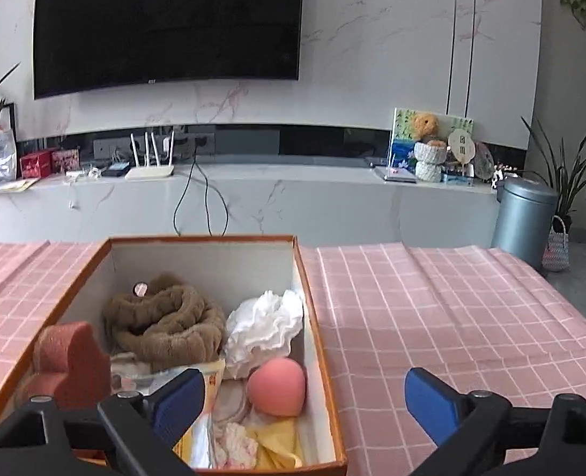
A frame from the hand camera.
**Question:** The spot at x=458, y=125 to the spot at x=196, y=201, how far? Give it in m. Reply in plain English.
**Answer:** A string stretched from the spot at x=458, y=125 to the spot at x=196, y=201 would measure 1.25 m.

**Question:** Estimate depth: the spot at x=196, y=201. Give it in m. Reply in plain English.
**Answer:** The depth of the spot at x=196, y=201 is 1.60 m.

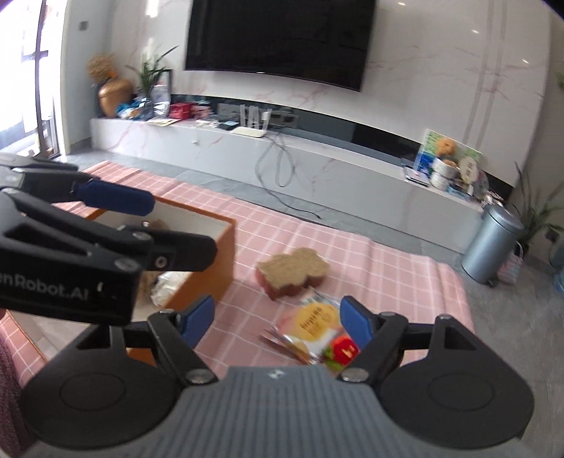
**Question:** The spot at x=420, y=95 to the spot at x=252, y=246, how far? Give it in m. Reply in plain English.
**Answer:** A string stretched from the spot at x=420, y=95 to the spot at x=252, y=246 would measure 1.42 m.

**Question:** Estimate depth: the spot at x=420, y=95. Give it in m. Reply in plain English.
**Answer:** The depth of the spot at x=420, y=95 is 1.23 m.

